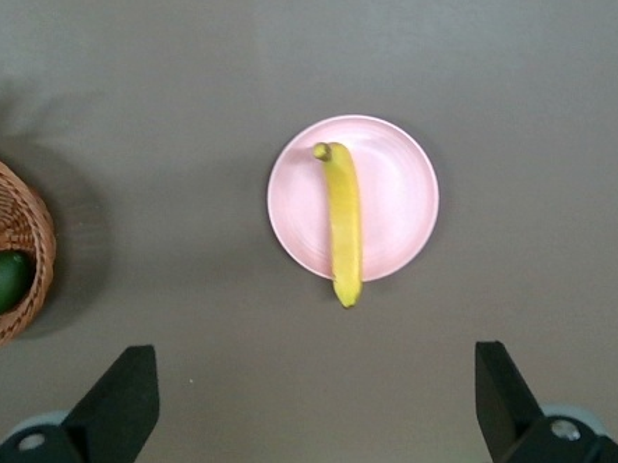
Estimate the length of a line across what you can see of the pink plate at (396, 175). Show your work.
Real size ≈ 19.8 cm
Edge pixels: (268, 198), (438, 198)
Size in the image = 438 - 268 = 170 px
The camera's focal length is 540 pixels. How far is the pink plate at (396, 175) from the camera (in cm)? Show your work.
Depth = focal length × real size / size in the image = 540 × 19.8 / 170 = 62.9 cm
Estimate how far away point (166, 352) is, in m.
0.665
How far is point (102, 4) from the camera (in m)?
0.609
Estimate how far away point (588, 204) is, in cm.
66.0
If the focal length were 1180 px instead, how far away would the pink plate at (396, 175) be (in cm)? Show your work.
Depth = focal length × real size / size in the image = 1180 × 19.8 / 170 = 137.4 cm
